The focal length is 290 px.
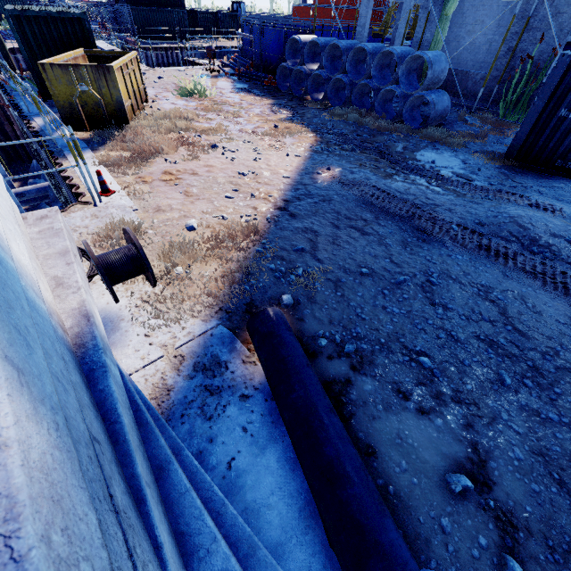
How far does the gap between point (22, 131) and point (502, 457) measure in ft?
71.3

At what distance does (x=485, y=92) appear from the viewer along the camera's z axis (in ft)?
40.7

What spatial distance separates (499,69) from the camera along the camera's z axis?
11.8m

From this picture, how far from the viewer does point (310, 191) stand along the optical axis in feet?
21.6

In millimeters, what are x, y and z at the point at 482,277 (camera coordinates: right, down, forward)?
(3157, -136, 4582)

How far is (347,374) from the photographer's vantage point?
3266mm

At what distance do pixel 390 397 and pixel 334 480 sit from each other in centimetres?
123

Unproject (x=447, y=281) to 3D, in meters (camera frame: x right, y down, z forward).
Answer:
(2.55, -0.06, 4.50)

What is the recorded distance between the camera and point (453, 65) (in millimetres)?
19141

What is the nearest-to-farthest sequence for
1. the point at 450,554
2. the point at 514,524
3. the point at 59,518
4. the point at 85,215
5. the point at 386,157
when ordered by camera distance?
1. the point at 59,518
2. the point at 450,554
3. the point at 514,524
4. the point at 85,215
5. the point at 386,157

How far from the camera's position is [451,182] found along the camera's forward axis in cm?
765

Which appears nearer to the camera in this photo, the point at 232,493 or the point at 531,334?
the point at 232,493

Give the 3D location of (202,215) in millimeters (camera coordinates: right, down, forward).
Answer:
(-1609, -1366, 5566)

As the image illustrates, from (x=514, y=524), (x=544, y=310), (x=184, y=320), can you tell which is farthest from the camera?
(x=544, y=310)

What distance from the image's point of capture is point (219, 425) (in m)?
2.82

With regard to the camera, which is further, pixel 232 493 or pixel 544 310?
pixel 544 310

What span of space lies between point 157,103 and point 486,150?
12.8 meters

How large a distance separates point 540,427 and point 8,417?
162 inches

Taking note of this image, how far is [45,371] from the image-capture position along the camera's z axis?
2.91ft

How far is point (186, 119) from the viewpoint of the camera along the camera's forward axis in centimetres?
1045

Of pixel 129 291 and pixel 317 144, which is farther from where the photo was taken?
pixel 317 144

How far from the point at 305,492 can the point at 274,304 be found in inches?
85.0

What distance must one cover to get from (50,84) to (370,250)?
32.3 ft
